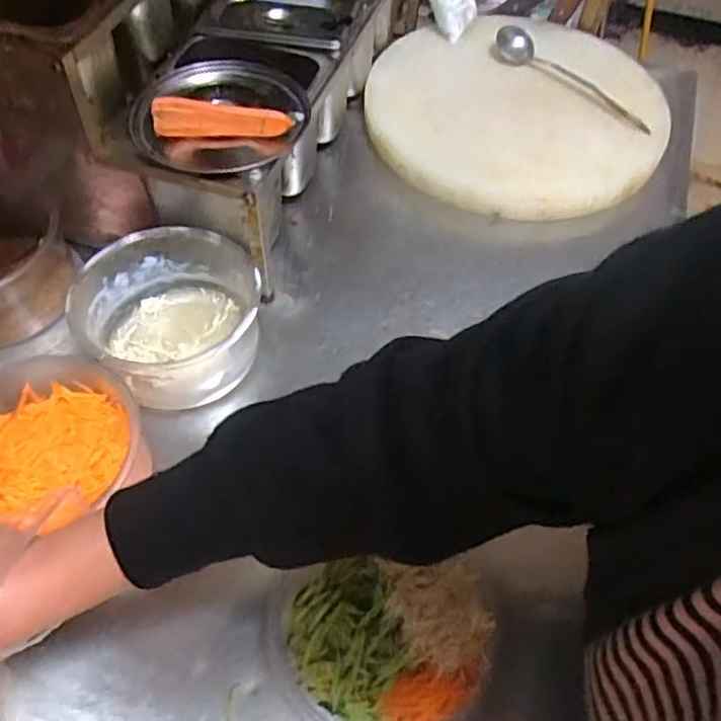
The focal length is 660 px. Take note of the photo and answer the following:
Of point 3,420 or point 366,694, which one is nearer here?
point 366,694

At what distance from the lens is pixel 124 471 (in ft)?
1.86

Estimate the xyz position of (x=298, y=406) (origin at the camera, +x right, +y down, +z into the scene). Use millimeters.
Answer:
(-39, 29, 412)

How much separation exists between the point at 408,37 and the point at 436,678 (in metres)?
0.89

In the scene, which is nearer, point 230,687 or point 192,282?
point 230,687

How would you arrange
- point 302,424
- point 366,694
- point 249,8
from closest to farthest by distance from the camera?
point 302,424
point 366,694
point 249,8

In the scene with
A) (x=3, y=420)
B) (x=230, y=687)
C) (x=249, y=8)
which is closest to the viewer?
(x=230, y=687)

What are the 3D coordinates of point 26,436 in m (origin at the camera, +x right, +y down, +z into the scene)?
(-0.294, 0.067, 0.579)

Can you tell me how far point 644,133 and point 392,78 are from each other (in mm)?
350

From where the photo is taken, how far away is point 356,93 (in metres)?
0.97

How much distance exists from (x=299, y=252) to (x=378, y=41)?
0.38 m

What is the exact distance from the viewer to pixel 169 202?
0.70 m

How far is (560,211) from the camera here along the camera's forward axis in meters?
0.83

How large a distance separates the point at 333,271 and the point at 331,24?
0.28 meters

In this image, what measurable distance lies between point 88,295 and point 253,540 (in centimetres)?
35.5

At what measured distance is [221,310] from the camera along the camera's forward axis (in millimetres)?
740

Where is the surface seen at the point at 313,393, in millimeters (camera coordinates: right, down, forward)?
(-30, 21, 417)

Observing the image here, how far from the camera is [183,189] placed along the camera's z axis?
671 millimetres

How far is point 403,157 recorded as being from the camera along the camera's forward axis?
87.8cm

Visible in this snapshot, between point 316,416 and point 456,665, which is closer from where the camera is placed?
point 316,416

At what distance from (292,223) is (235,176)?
0.21 m

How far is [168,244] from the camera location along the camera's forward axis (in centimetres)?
68.2

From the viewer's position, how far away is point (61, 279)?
2.330ft
